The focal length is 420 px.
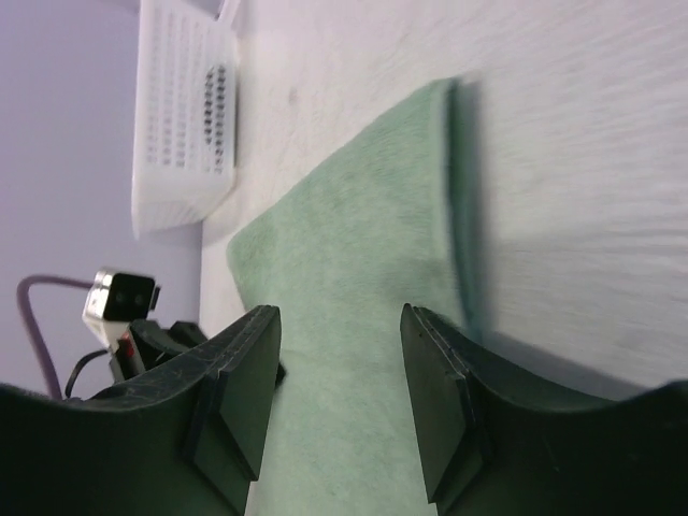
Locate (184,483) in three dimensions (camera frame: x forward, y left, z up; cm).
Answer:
(6.5, 2.4, -3.5)

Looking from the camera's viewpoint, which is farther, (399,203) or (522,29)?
(399,203)

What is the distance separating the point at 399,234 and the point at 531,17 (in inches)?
3.25

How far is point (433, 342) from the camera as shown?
0.106 metres

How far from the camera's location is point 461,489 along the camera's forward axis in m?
0.082

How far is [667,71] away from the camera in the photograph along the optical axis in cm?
8.7

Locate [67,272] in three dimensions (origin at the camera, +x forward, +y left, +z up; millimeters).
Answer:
(686, 450, -26)

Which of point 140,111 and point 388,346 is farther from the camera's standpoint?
point 140,111

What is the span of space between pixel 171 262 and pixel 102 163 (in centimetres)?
20.0

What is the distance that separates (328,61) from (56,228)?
0.627 m

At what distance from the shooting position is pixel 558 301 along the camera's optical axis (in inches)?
4.23

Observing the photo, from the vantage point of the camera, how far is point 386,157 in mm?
176

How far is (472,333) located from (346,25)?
18.7 cm

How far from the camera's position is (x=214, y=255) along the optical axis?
0.611 metres

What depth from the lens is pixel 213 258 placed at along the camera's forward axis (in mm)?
620

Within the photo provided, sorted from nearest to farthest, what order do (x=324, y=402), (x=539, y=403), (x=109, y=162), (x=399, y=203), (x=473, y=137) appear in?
(x=539, y=403) < (x=473, y=137) < (x=399, y=203) < (x=324, y=402) < (x=109, y=162)

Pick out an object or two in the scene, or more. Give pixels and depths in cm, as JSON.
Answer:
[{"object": "basket", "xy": [183, 118], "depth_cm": 44.3}]

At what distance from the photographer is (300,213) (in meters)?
0.267
